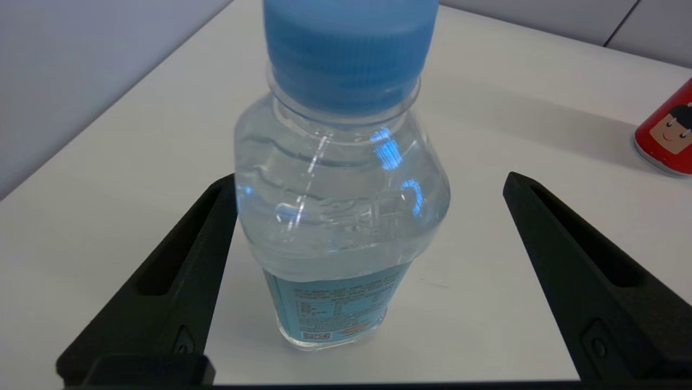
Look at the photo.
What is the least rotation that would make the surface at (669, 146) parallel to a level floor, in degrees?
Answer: 89°
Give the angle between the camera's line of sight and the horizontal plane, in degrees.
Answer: 55°
